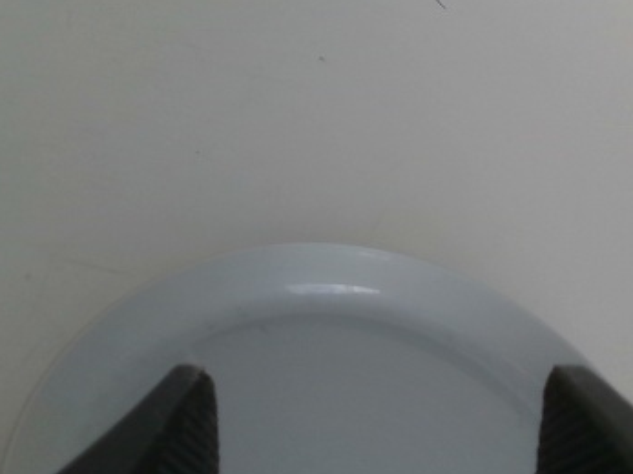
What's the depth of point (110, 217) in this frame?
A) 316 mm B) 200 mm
A
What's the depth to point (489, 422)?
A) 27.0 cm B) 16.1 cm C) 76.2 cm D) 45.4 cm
A
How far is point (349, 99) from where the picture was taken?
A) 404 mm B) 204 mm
A
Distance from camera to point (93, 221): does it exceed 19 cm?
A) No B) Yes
B
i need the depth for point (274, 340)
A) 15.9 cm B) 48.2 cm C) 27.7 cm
C
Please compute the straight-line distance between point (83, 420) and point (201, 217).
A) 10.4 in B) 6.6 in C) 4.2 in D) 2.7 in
C
